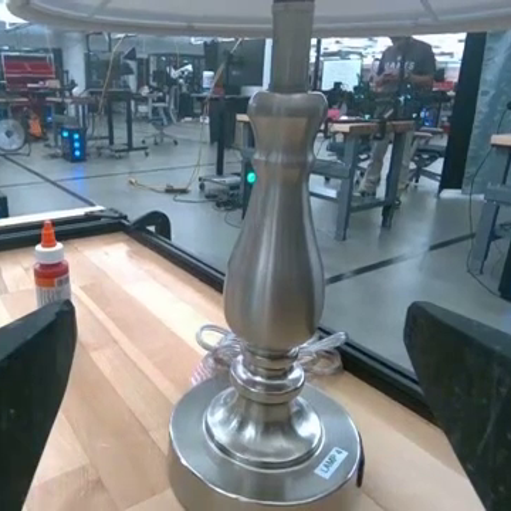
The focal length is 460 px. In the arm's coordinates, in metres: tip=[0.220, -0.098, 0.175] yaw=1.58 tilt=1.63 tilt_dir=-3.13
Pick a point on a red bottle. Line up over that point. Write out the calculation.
Red bottle: pixel (51, 267)
Spot straight below the gripper: below the image
Error right in the image ≈ -0.148 m
Error up in the image ≈ 0.332 m
Image right, in the arm's axes = (cos(yaw), sin(yaw)) = (cos(1.58), sin(1.58)) = (-0.009, 1.000)
Image up, in the arm's axes = (-sin(yaw), cos(yaw)) = (-1.000, -0.009)
Move = error right · image right + error up · image up = -0.148 · (-0.009, 1.000) + 0.332 · (-1.000, -0.009) = (-0.331, -0.151) m
New position = tip + move = (0.220, -0.098) + (-0.331, -0.151) = (-0.111, -0.249) m
Distance to move = √((-0.331)² + (-0.151)²) = 0.364 m
Lined up already (within 0.02 m)? 0.364 ≥ 0.02, so no
